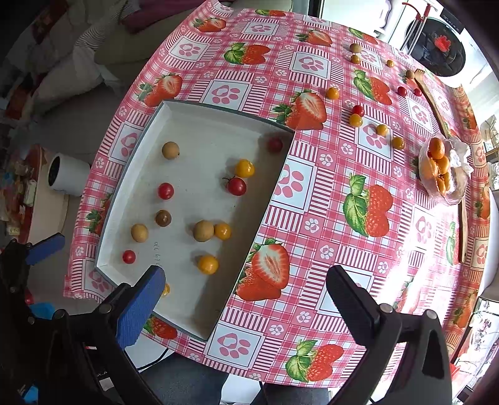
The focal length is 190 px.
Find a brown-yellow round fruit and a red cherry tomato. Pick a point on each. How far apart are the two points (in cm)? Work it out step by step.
Brown-yellow round fruit: at (203, 232), depth: about 22.5 cm
Red cherry tomato: at (165, 190), depth: about 24.0 cm
Gap across the image: about 7.8 cm
Depth gap = 24.0 - 22.5 = 1.5 cm
Distance = sqrt(gap across the image^2 + depth gap^2) = sqrt(7.8^2 + 1.5^2) = 7.9 cm
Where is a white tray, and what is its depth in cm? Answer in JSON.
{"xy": [212, 137], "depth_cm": 26.2}
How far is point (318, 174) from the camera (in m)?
0.245
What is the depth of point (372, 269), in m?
0.222
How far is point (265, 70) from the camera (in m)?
0.272
